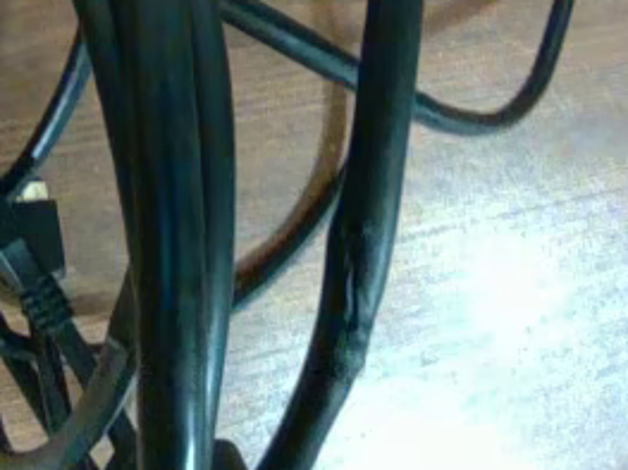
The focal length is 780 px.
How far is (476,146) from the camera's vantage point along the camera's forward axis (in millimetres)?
246

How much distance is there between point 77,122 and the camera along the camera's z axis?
7.30 inches

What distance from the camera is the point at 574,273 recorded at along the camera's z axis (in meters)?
0.277

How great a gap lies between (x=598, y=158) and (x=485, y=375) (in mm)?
80

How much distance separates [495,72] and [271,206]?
82mm

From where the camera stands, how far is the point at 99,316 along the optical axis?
0.200 metres

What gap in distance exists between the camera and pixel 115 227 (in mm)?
197

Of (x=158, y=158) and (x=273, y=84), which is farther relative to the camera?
(x=273, y=84)

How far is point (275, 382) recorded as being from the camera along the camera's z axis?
0.757 feet

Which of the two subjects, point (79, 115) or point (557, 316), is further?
point (557, 316)

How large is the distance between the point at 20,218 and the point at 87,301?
0.104 feet

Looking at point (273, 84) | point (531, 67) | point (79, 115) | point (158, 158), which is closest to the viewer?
point (158, 158)

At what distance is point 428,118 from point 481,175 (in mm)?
30

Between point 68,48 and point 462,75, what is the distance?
0.384 feet

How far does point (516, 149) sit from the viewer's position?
253 mm

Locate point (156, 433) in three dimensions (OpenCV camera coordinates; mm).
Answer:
(-14, 18, 69)

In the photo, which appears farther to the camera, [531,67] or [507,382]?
[507,382]

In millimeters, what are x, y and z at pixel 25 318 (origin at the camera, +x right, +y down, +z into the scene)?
(-73, 21, 188)

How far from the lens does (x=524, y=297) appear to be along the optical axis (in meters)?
0.269

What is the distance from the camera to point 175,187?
67 millimetres

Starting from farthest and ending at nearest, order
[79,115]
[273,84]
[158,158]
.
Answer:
[273,84] → [79,115] → [158,158]

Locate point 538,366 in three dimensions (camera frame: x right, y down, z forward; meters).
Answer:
(0.074, 0.044, 0.279)

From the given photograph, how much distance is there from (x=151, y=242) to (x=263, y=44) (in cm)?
14.6
